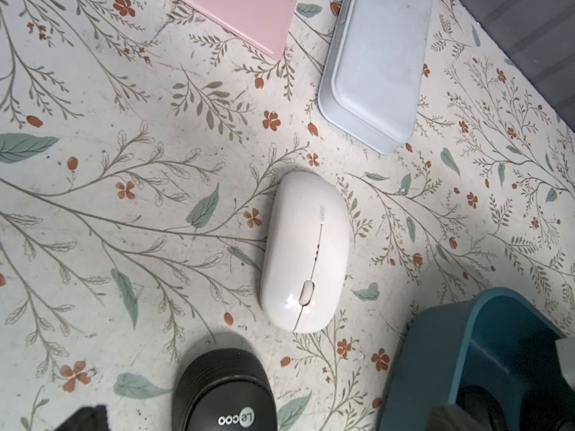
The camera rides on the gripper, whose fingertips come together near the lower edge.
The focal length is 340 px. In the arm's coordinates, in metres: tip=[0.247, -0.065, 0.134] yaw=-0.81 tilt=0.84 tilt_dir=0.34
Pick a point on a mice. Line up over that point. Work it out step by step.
Mice: pixel (308, 236)
Spot straight below the gripper: (181, 378)
Gap right in the picture ≈ 0.076 m
Gap up in the picture ≈ 0.081 m
Picture right, in the arm's axes = (cos(yaw), sin(yaw)) = (cos(-0.81), sin(-0.81)) = (0.689, -0.724)
Picture up, in the arm's axes = (-sin(yaw), cos(yaw)) = (0.724, 0.689)
Move = gap right × picture right + gap up × picture up = 0.076 × (0.689, -0.724) + 0.081 × (0.724, 0.689) = (0.111, 0.001) m
New position = tip + move = (0.247, -0.065) + (0.111, 0.001) = (0.358, -0.064) m
Distance to move = √(0.111² + 0.001²) = 0.111 m
Lined up to begin with (within 0.02 m)? 0.111 ≥ 0.02, so no
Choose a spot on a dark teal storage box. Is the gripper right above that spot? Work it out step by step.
Dark teal storage box: pixel (482, 341)
Spot straight below the gripper: (181, 378)
Gap right in the picture ≈ 0.268 m
Gap up in the picture ≈ 0.016 m
Picture right, in the arm's axes = (cos(yaw), sin(yaw)) = (cos(-0.81), sin(-0.81)) = (0.689, -0.724)
Picture up, in the arm's axes = (-sin(yaw), cos(yaw)) = (0.724, 0.689)
Move = gap right × picture right + gap up × picture up = 0.268 × (0.689, -0.724) + 0.016 × (0.724, 0.689) = (0.196, -0.183) m
New position = tip + move = (0.247, -0.065) + (0.196, -0.183) = (0.443, -0.248) m
Distance to move = √(0.196² + (-0.183)²) = 0.268 m
Lined up (within 0.02 m)? 0.268 ≥ 0.02, so no
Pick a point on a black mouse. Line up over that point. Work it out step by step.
Black mouse: pixel (224, 408)
Spot straight below the gripper: (181, 378)
Gap right in the picture ≈ 0.020 m
Gap up in the picture ≈ -0.014 m
Picture right, in the arm's axes = (cos(yaw), sin(yaw)) = (cos(-0.81), sin(-0.81)) = (0.689, -0.724)
Picture up, in the arm's axes = (-sin(yaw), cos(yaw)) = (0.724, 0.689)
Move = gap right × picture right + gap up × picture up = 0.020 × (0.689, -0.724) + (-0.014) × (0.724, 0.689) = (0.004, -0.024) m
New position = tip + move = (0.247, -0.065) + (0.004, -0.024) = (0.251, -0.089) m
Distance to move = √(0.004² + (-0.024)²) = 0.024 m
Lined up to begin with (within 0.02 m)? 0.024 ≥ 0.02, so no
